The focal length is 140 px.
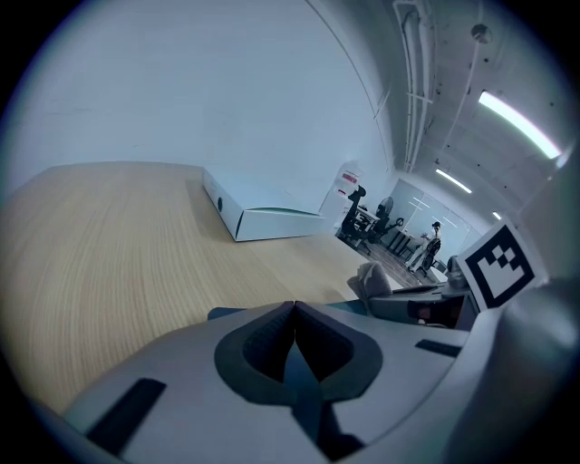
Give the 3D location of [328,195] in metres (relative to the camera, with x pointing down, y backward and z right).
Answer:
(-0.518, -1.748, 0.480)

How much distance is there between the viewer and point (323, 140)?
115.4 cm

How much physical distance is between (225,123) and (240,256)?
0.797 m

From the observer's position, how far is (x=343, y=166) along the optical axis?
63.19 inches

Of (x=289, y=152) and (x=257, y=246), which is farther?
(x=289, y=152)

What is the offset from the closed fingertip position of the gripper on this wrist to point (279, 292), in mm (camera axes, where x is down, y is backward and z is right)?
(23, -62, -25)

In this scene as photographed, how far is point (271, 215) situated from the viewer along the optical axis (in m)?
0.232

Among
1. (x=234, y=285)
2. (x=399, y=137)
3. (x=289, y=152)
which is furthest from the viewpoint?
(x=399, y=137)

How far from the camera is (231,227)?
0.220 m

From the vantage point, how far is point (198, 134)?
52.4cm

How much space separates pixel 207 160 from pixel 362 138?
6.423 feet

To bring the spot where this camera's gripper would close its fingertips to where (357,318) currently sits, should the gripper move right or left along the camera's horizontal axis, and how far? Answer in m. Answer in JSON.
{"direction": "right", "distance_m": 0.033}

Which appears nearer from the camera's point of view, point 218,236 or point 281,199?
point 218,236

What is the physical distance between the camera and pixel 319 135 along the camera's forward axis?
1075 millimetres

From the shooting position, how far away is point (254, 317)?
0.077 metres

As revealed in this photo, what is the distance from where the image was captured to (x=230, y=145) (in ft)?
2.226

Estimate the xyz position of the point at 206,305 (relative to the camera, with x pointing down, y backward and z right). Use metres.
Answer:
(0.073, -0.116, -0.087)

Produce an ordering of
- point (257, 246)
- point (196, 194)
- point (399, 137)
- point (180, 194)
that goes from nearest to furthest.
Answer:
point (257, 246), point (180, 194), point (196, 194), point (399, 137)

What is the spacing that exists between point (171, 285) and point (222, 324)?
0.102m

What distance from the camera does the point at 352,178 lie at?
1.587m

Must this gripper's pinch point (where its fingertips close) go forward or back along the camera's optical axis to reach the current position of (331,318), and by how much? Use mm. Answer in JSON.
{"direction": "back", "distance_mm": 34}

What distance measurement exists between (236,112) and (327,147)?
96.4 centimetres

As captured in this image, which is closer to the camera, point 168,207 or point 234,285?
point 234,285

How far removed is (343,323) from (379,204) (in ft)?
15.742

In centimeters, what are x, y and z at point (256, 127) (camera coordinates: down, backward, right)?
(-66.6, -71.1, -22.0)

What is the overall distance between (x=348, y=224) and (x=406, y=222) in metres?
3.335

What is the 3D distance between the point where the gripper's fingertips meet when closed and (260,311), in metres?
0.038
